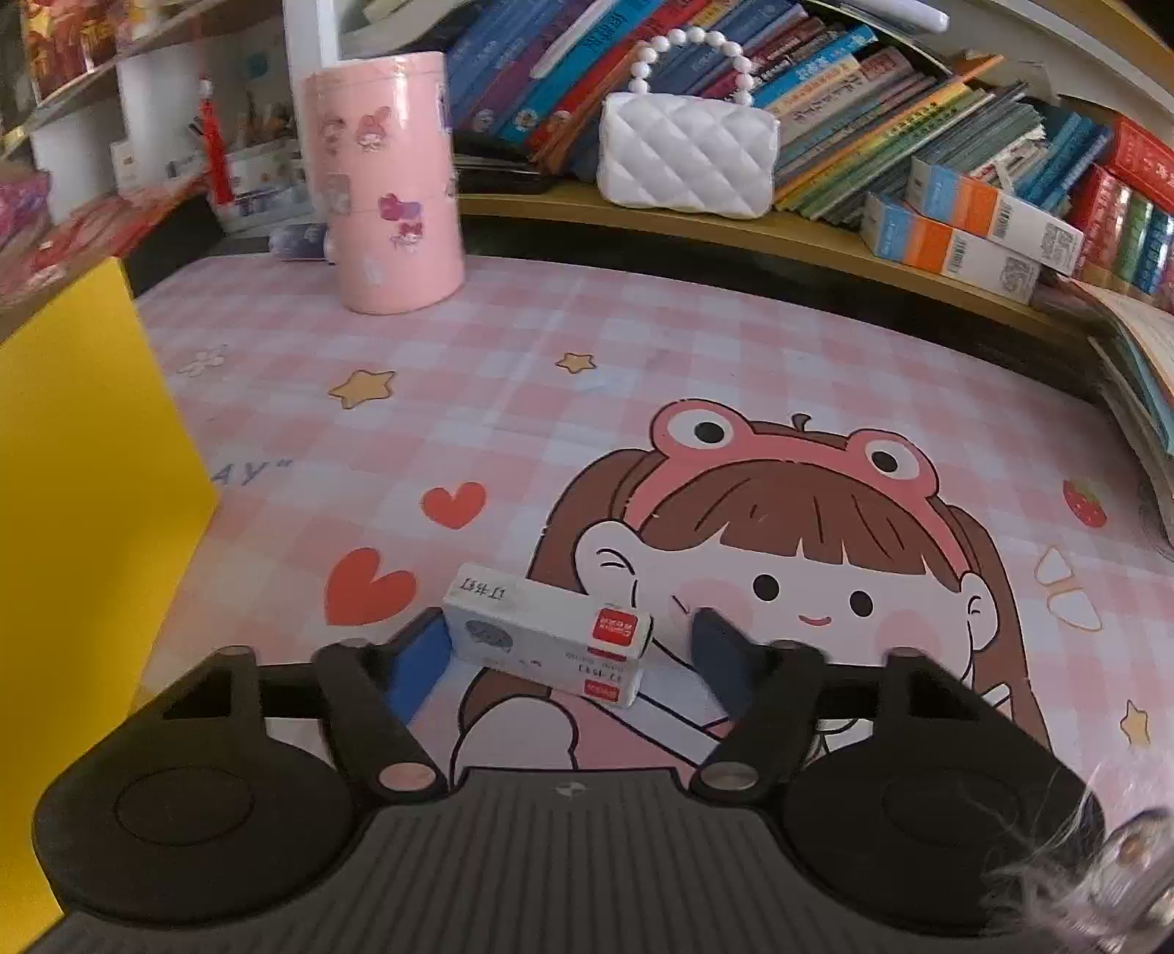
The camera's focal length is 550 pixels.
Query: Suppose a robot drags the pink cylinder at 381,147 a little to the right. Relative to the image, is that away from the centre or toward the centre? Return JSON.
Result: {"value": "toward the centre"}
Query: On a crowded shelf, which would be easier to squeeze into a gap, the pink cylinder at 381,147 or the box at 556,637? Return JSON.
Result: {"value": "the box"}
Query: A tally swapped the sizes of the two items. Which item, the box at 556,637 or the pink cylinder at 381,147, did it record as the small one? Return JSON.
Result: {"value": "the pink cylinder"}
